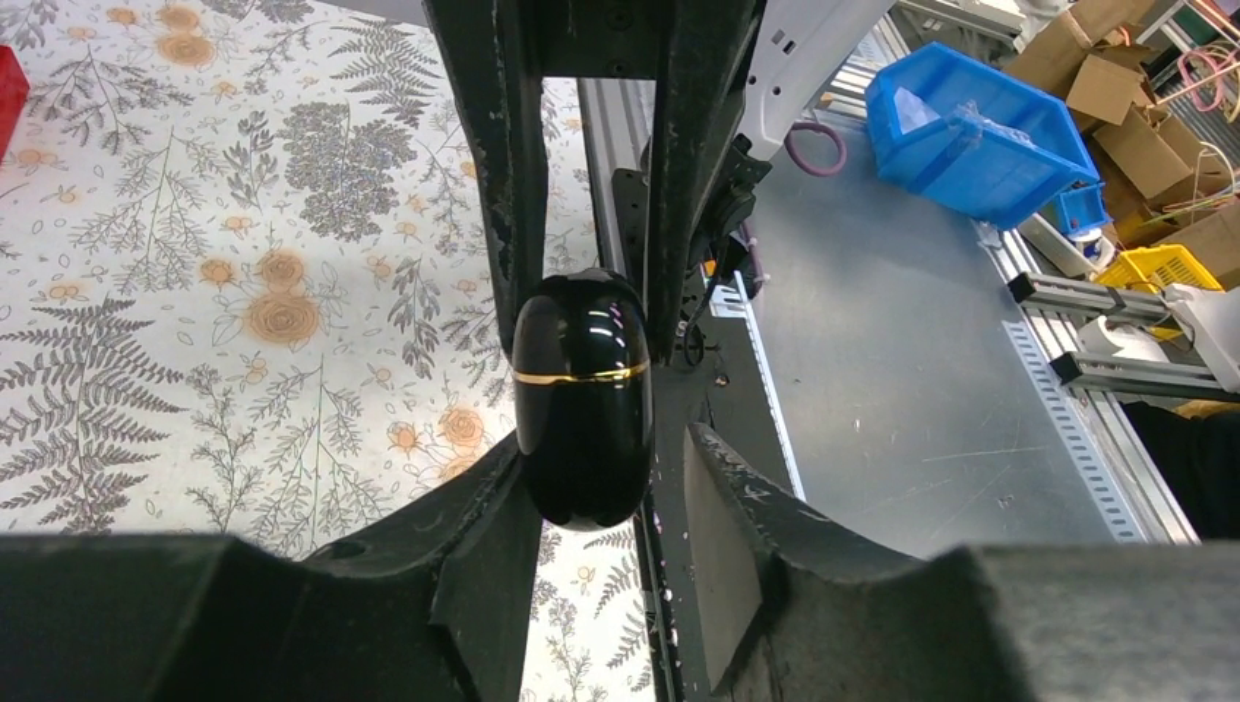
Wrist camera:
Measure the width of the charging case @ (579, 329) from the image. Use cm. 2.2
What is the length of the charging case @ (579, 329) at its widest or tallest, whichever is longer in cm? 4.3
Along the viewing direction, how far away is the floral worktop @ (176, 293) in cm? 40.7
